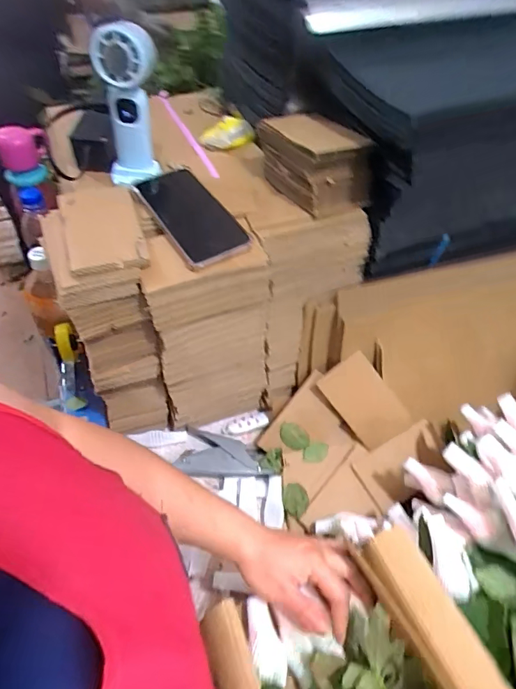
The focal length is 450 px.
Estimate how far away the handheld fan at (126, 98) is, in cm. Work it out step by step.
Opposite edges: (116, 21), (144, 181)
Real span ≈ 19.8 cm
Span in pixels = √((144 - 116)² + (181 - 21)²) = 162 px
Depth = focal length · real span / span in pixels = 450 · 19.8 / 162 = 55.0 cm
